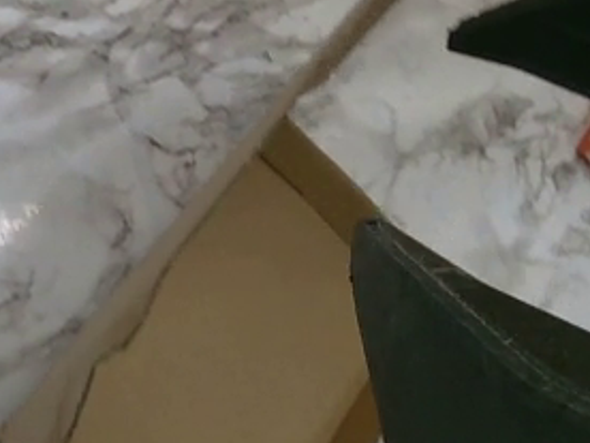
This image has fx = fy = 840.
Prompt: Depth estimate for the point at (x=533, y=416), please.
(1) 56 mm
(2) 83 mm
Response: (2) 83 mm

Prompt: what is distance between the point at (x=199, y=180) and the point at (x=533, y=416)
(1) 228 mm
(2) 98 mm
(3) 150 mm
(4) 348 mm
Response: (4) 348 mm

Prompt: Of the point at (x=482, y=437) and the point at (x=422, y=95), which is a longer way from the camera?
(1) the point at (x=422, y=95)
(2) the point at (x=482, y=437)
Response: (1) the point at (x=422, y=95)

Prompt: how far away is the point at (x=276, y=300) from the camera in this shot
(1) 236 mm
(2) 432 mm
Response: (2) 432 mm

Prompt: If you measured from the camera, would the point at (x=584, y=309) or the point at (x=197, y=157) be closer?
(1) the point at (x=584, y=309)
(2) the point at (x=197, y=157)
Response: (2) the point at (x=197, y=157)

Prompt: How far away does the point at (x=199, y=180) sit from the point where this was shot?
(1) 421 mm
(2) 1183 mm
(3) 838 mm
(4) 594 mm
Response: (1) 421 mm

